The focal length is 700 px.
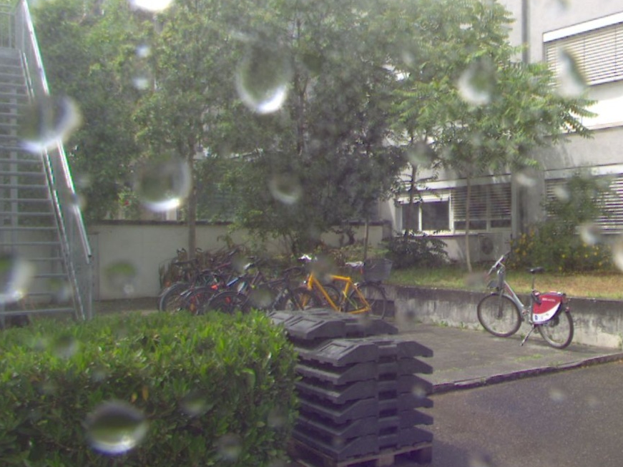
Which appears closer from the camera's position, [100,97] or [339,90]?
[339,90]

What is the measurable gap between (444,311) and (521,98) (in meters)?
4.18

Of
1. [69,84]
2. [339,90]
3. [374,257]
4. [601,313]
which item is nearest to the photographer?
[601,313]

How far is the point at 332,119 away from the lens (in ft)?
49.7

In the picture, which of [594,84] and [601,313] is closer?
[601,313]

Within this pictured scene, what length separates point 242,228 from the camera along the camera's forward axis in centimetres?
1598

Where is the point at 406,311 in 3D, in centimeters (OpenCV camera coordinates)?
(161, 126, 1163)

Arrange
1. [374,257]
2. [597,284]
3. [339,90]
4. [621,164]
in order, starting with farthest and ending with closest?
[374,257], [621,164], [339,90], [597,284]

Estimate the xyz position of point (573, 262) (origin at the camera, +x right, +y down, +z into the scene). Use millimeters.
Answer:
(5083, 529, 13119)

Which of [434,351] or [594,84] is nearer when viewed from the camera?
[434,351]

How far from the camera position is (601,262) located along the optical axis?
510 inches

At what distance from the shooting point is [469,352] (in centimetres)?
867

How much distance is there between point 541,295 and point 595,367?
119 centimetres

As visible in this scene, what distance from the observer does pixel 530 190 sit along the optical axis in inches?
633

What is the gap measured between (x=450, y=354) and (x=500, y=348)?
875 millimetres

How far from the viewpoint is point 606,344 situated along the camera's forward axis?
27.9 ft

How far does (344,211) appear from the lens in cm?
1407

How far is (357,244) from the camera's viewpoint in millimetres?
18710

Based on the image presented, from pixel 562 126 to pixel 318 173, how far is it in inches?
187

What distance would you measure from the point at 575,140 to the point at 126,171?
10.0 m

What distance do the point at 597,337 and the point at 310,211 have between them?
23.0 ft

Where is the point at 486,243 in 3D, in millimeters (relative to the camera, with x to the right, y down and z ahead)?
(4294, 233, 16768)

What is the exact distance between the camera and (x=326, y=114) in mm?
13500
